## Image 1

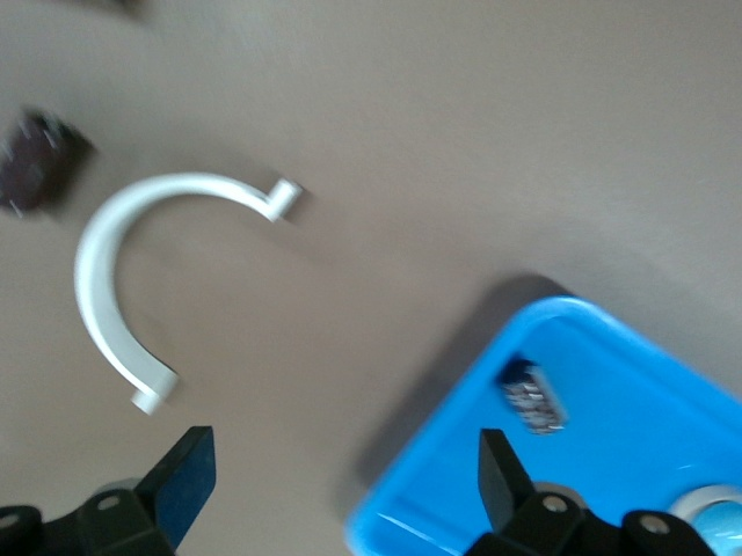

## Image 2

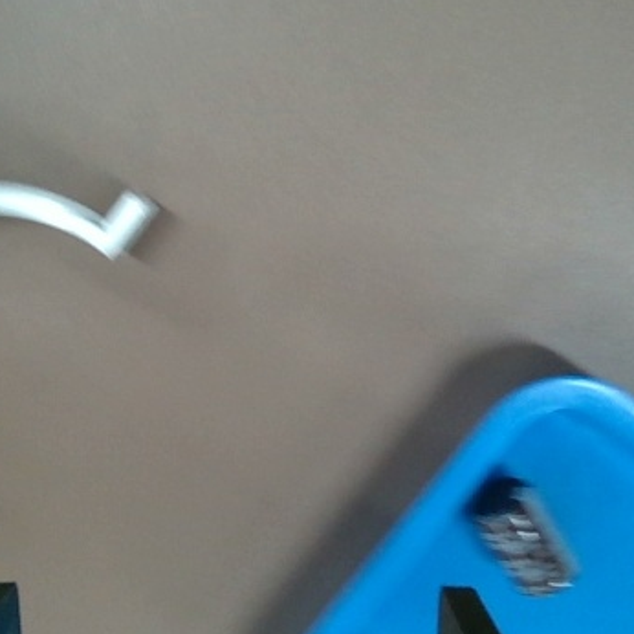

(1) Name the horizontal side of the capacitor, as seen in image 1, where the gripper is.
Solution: left
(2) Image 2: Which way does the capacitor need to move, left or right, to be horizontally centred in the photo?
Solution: left
